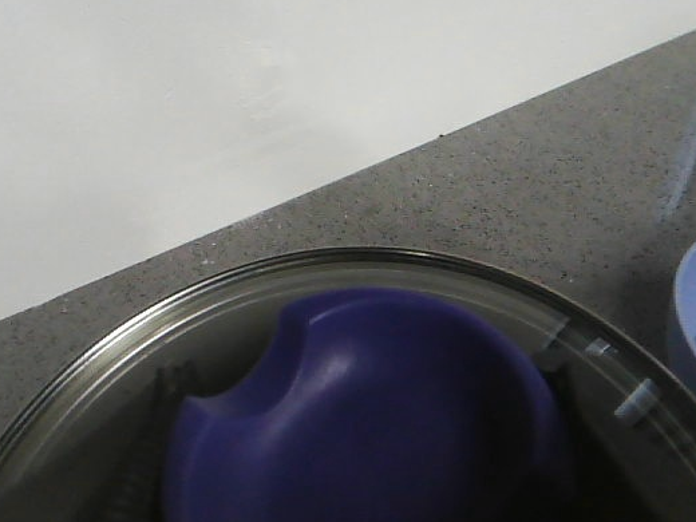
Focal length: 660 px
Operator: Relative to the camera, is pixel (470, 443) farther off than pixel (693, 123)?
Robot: No.
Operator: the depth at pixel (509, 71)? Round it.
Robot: 0.49 m.
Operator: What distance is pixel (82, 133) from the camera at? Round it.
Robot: 0.33 m.
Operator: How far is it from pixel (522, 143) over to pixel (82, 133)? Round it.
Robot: 0.30 m.
